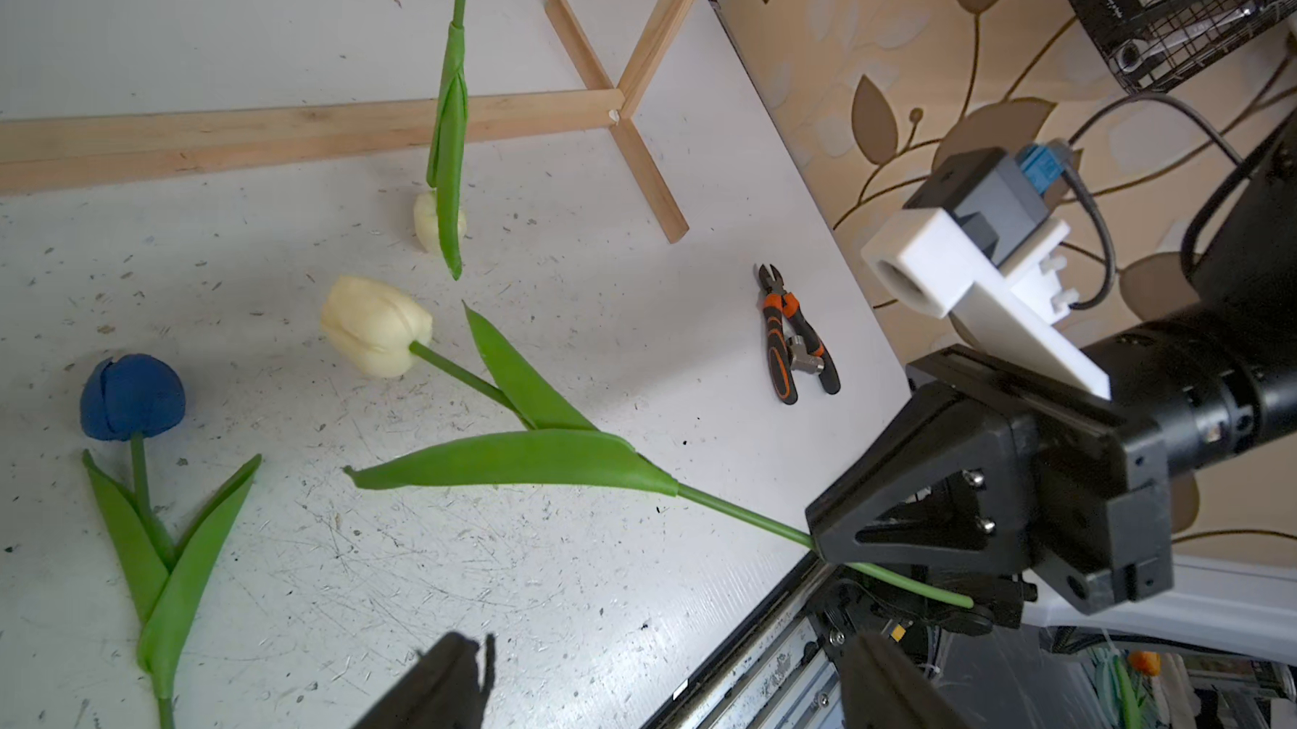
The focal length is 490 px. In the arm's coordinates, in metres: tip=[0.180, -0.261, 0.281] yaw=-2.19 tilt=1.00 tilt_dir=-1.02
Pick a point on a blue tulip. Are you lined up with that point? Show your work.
Blue tulip: at (133, 394)
Where the gripper would land, going straight down: (444, 630)
Error right in the picture ≈ -0.169 m
Error up in the picture ≈ 0.104 m
Picture right, in the arm's axes = (cos(yaw), sin(yaw)) = (cos(-2.19), sin(-2.19)) = (-0.580, -0.814)
Picture up, in the arm's axes = (-sin(yaw), cos(yaw)) = (0.814, -0.580)
Move = error right × picture right + error up × picture up = -0.169 × (-0.580, -0.814) + 0.104 × (0.814, -0.580) = (0.183, 0.077) m
Target = tip + move = (0.180, -0.261) + (0.183, 0.077) = (0.363, -0.184) m
Distance to move = √(0.183² + 0.077²) = 0.199 m
Lined up (within 0.02 m)? 0.199 ≥ 0.02, so no
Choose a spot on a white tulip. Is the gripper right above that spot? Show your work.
White tulip: at (374, 319)
Where the gripper would land, going straight down: (444, 630)
Error right in the picture ≈ -0.071 m
Error up in the picture ≈ 0.127 m
Picture right, in the arm's axes = (cos(yaw), sin(yaw)) = (cos(-2.19), sin(-2.19)) = (-0.580, -0.814)
Picture up, in the arm's axes = (-sin(yaw), cos(yaw)) = (0.814, -0.580)
Move = error right × picture right + error up × picture up = -0.071 × (-0.580, -0.814) + 0.127 × (0.814, -0.580) = (0.145, -0.016) m
Target = tip + move = (0.180, -0.261) + (0.145, -0.016) = (0.325, -0.277) m
Distance to move = √(0.145² + (-0.016)²) = 0.146 m
Lined up (within 0.02 m)? 0.146 ≥ 0.02, so no
